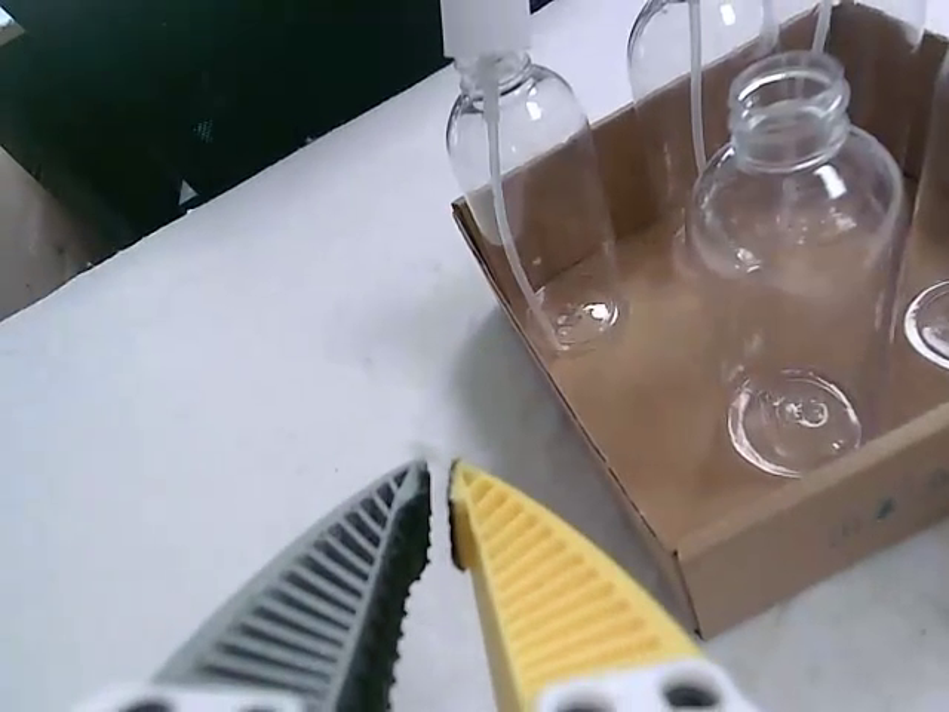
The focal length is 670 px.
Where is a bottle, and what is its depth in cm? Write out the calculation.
Location: (522, 155)
Edges: (461, 185), (594, 155)
Size in the image = sqrt((594 - 461)^2 + (185 - 155)^2) = 136 px
Real size ≈ 4.3 cm
Depth = focal length * real size / size in the image = 670 * 4.3 / 136 = 21.2 cm
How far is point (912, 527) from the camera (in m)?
0.178
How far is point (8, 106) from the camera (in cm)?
156.2
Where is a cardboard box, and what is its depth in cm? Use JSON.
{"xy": [739, 537], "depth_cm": 14.7}
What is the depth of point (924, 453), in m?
0.147
